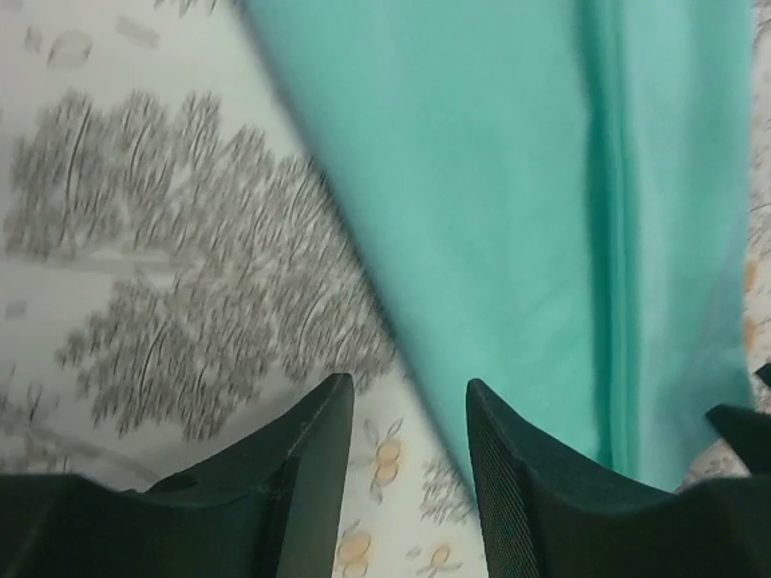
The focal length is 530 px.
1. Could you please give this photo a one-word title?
Fabric
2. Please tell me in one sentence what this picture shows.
It shows dark gripper fingers above a teal, cloth-like item lying on a pale surface with a grey and orange plant-like pattern.
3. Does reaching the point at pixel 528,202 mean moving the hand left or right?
right
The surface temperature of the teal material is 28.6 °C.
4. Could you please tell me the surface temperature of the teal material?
28.6 °C
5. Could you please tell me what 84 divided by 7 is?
84 divided by 7 is 12.
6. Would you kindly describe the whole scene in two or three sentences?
A smooth teal piece of what looks like folded cloth lies diagonally across a pale surface printed with grey leaf-like shapes and small orange patches. Dark gripper fingers reach in from the bottom of the view, and another dark shape appears at the right edge. The picture is slightly blurry.
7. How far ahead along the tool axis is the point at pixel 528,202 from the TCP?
about 0.072 m
